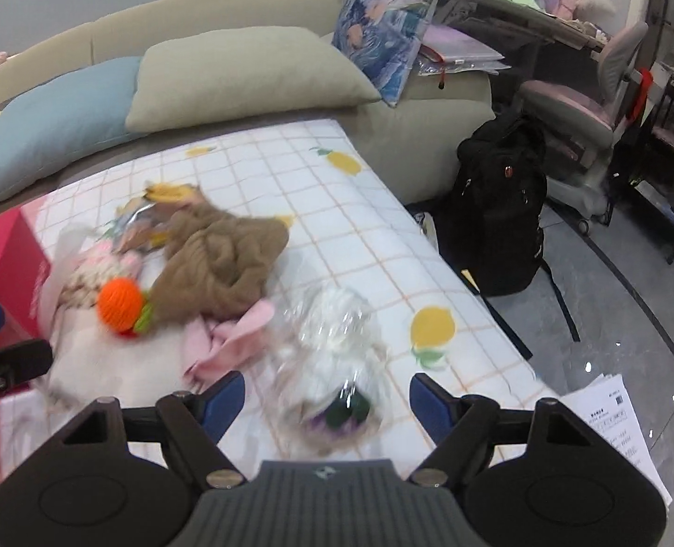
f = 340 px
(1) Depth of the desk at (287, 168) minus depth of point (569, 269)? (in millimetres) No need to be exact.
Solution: -487mm.
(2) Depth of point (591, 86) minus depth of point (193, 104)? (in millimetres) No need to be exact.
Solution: 680mm.
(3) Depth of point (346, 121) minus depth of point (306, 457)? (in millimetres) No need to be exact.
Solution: 434mm.
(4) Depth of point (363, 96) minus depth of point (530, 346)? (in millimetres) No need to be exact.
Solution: -161mm.
